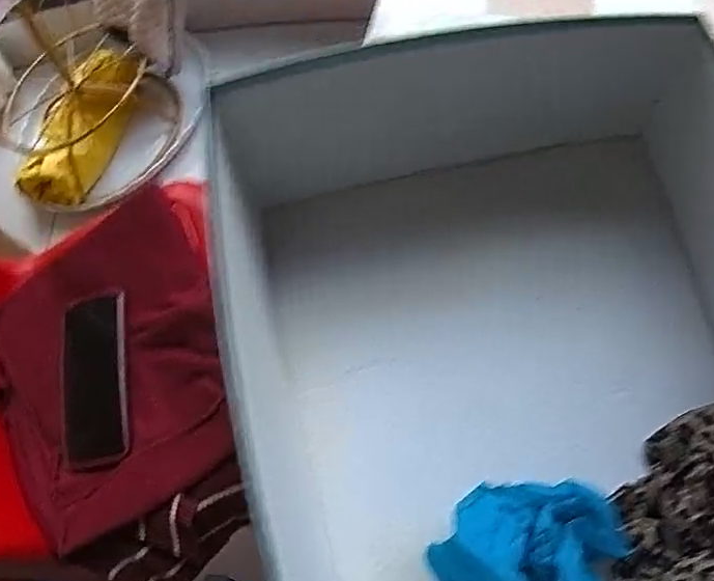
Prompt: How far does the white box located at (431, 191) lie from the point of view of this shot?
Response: 31.0 cm

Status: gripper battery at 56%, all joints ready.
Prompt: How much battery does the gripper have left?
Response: 56%

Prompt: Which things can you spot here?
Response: Open box, blue cloth, spotted cloth, red and maroon fabric, phone, round wire object, yellow bundle

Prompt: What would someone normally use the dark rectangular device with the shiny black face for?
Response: It looks like a smartphone, which is normally used for calling, messaging and browsing the internet.

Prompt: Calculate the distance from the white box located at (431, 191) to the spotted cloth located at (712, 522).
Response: 19.9 cm

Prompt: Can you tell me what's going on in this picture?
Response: A mostly empty pale open box holds some crumpled fabric near one corner, with folded clothes, a phone and a round wire object beside it.

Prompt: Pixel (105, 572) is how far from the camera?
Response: 51.4 cm

